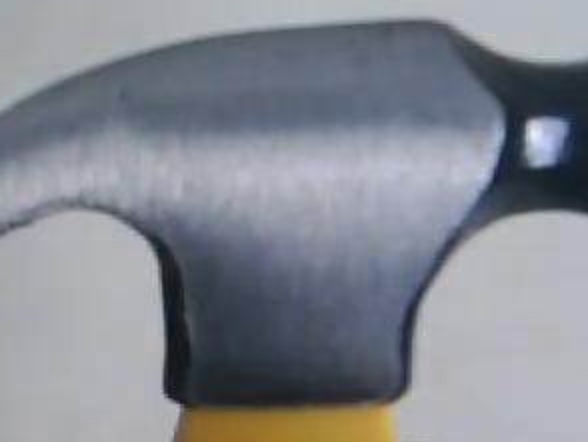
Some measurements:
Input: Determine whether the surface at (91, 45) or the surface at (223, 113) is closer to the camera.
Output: the surface at (223, 113)
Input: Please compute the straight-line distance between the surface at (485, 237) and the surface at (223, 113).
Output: about 11.1 centimeters
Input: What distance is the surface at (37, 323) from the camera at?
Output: about 19.0 centimeters
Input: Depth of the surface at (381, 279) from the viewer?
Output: about 8.9 centimeters
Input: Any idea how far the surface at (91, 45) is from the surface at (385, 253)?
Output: about 10.9 centimeters
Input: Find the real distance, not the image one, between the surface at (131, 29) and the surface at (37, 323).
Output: about 5.9 centimeters
